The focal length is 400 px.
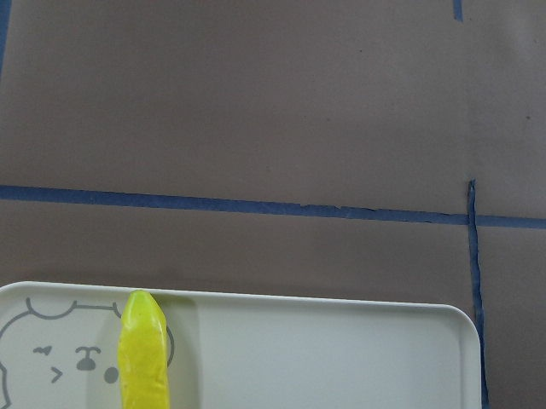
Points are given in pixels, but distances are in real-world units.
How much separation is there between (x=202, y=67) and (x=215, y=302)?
0.190m

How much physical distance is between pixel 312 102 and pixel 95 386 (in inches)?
10.87

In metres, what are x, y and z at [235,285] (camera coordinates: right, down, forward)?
(-0.030, 0.060, 0.306)

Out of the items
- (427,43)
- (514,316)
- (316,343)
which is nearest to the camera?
(316,343)

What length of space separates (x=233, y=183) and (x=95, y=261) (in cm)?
11.7

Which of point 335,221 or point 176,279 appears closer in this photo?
point 176,279

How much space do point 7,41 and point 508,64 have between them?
45.9 centimetres

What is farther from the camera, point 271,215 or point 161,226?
point 271,215

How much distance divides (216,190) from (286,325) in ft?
0.391

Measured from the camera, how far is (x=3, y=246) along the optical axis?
0.891 feet

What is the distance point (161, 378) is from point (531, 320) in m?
0.333

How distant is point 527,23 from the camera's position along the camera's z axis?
1.408 feet

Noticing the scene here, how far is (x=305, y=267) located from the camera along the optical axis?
12.70 inches

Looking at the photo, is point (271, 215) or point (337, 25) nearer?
point (271, 215)

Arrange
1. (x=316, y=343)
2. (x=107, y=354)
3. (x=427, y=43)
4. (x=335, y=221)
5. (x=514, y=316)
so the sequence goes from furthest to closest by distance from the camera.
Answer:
1. (x=427, y=43)
2. (x=514, y=316)
3. (x=335, y=221)
4. (x=316, y=343)
5. (x=107, y=354)

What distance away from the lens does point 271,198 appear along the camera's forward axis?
32.5 cm

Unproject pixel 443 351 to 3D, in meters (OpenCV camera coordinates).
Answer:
(0.145, 0.124, 0.338)

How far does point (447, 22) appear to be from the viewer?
401mm

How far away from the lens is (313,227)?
33.0 centimetres

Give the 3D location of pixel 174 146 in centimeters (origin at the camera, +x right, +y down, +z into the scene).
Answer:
(-7.8, -4.8, 31.3)

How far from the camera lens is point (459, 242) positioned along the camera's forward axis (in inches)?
14.26

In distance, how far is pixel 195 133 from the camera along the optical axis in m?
0.318

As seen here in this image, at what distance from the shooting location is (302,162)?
337 millimetres
